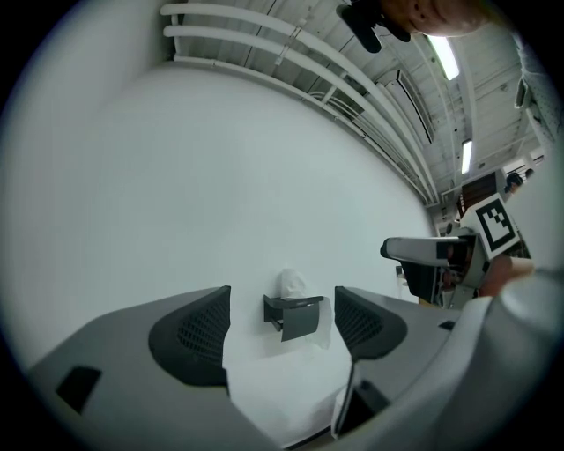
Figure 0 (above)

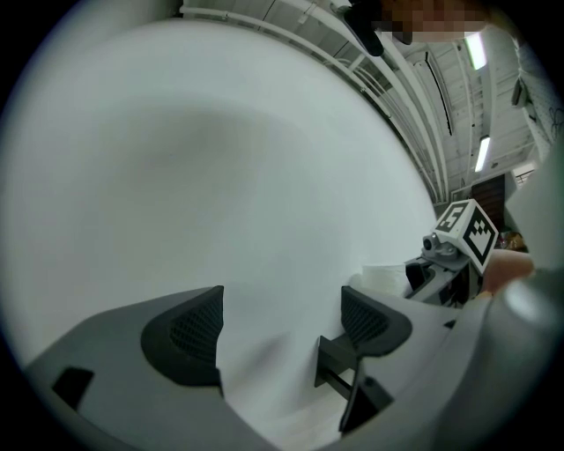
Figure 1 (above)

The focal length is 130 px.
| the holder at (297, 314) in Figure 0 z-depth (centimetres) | 33.7 |
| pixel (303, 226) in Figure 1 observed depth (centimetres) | 17.1 |
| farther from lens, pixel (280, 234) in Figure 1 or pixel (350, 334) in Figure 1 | pixel (280, 234) in Figure 1 |
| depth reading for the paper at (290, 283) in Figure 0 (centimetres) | 39.5 |
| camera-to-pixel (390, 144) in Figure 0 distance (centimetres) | 128.5 |
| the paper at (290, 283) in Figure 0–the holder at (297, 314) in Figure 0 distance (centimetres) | 9.5 |
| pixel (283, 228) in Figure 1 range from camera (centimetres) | 15.9 |
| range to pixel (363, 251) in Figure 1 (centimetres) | 21.4 |
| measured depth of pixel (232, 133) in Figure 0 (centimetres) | 50.9 |
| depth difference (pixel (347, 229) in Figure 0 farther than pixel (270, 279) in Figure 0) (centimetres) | 25.3 |
